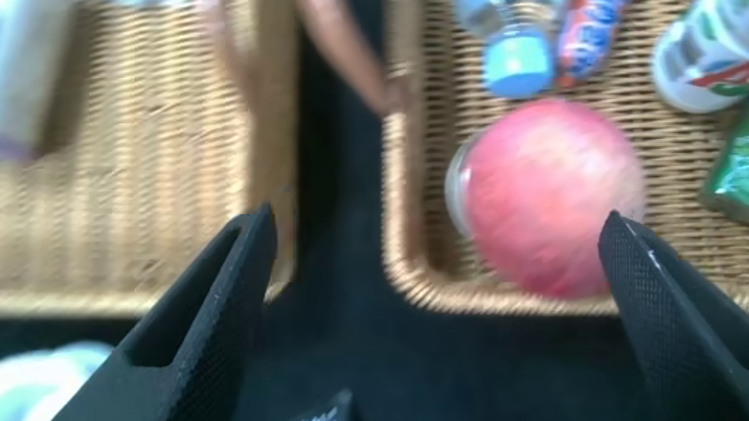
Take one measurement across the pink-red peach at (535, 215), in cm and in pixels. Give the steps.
Real size: about 6.9 cm
Opposite edges: (505, 280), (586, 107)
Size in pixels = sqrt((586 - 505)^2 + (280 - 107)^2) = 191 px
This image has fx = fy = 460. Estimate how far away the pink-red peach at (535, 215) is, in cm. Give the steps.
Distance from the camera = focal length * real size / size in pixels = 460 * 6.9 / 191 = 16.6 cm
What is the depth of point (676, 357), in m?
0.094
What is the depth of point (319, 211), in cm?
27.4
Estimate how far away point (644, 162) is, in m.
0.246
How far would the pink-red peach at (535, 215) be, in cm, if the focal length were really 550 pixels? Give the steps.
Distance from the camera = focal length * real size / size in pixels = 550 * 6.9 / 191 = 19.9 cm
